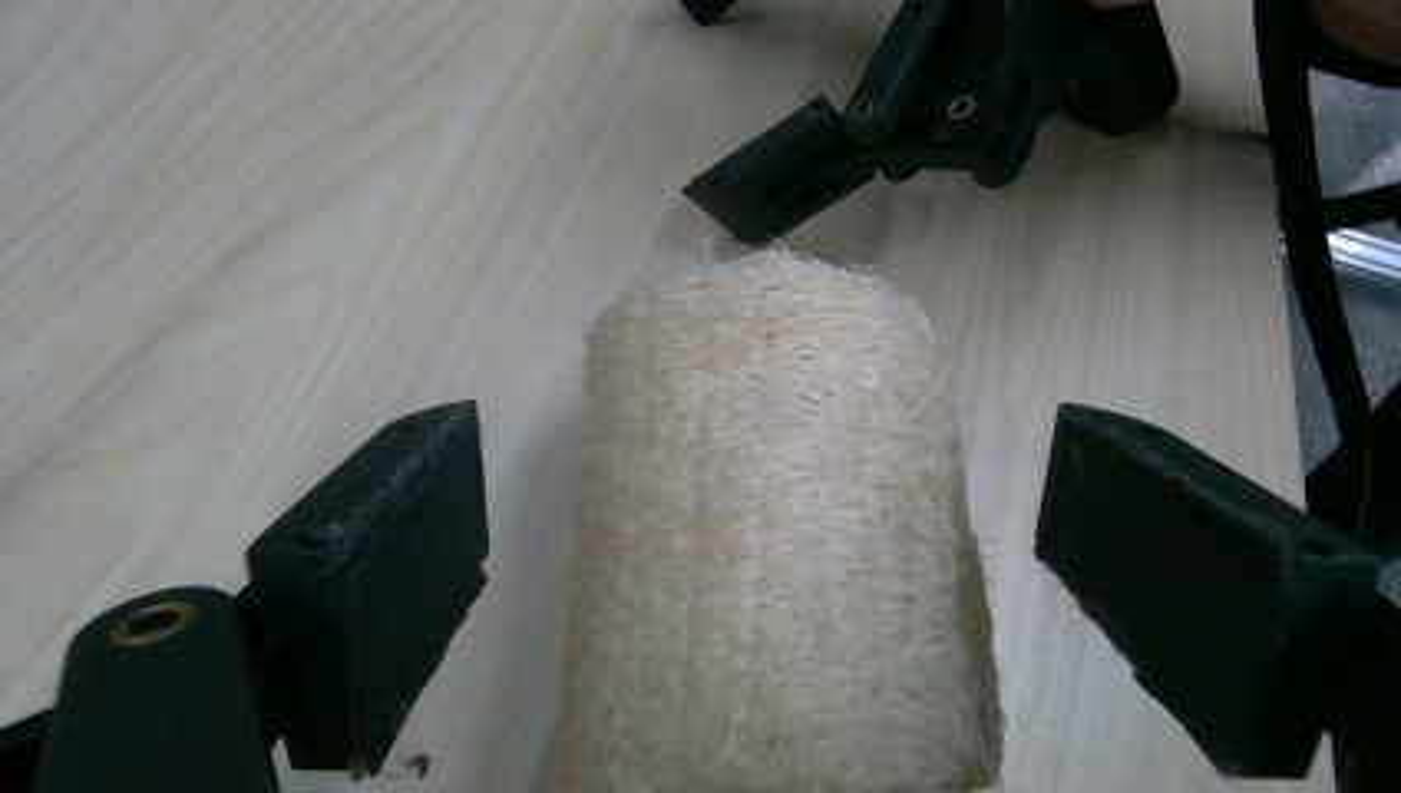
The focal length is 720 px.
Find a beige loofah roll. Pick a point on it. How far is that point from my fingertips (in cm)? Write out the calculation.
Where the fingertips would meet: at (761, 444), depth ≈ 11.4 cm
Beige loofah roll: at (781, 669), depth ≈ 7.8 cm
Ahead = object depth − fingertip depth = 7.8 − 11.4 = -3.6 cm
Right of the fingertips ≈ -0.1 cm
Down from the fingertips ≈ 2.2 cm
Total distance = √(ahead² + right² + down²) = √((-3.6)² + (-0.1)² + 2.2²) = 4.2 cm
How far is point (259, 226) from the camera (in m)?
0.179
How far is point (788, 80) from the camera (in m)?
0.223
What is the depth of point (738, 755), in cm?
7.6
